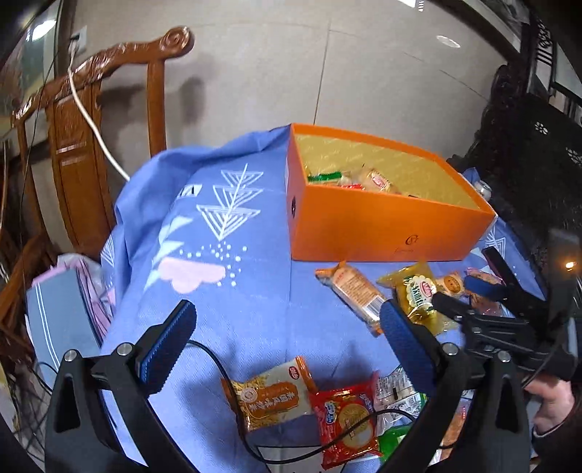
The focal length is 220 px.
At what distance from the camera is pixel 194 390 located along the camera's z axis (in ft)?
0.542

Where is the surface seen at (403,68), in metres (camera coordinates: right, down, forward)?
(0.276, -0.409, 0.365)

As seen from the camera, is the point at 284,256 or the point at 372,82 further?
the point at 372,82

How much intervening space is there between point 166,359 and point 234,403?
126mm

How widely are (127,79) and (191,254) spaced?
49.8cm

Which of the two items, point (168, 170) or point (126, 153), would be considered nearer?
point (168, 170)

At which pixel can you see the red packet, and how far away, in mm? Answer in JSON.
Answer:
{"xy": [346, 422], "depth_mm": 140}

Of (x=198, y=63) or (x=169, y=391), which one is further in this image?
(x=198, y=63)

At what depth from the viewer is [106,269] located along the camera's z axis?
0.404m

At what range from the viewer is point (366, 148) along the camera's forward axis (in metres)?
0.395

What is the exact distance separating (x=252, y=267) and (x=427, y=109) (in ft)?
1.919

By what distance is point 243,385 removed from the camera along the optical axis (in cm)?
16.7

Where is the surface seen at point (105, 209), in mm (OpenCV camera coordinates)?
(-433, -73, 398)

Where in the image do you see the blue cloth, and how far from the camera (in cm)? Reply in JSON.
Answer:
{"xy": [218, 291], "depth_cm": 24.9}

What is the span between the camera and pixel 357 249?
28.0cm

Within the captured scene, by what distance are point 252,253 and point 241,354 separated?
0.136m

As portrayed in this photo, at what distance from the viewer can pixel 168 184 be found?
1.229ft

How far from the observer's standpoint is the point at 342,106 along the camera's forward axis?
45.0 centimetres

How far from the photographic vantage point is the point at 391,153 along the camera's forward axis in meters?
0.402

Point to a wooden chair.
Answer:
[71, 130]
